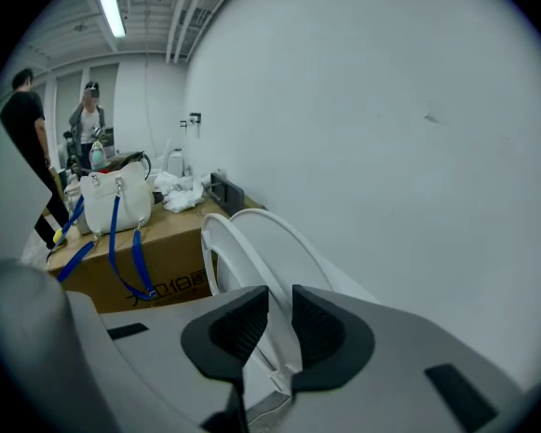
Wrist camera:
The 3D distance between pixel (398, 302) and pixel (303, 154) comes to eighteen inches.
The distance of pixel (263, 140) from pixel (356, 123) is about fourteen inches.
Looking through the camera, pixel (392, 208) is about nine inches away.
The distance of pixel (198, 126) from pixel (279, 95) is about fifty-three inches.
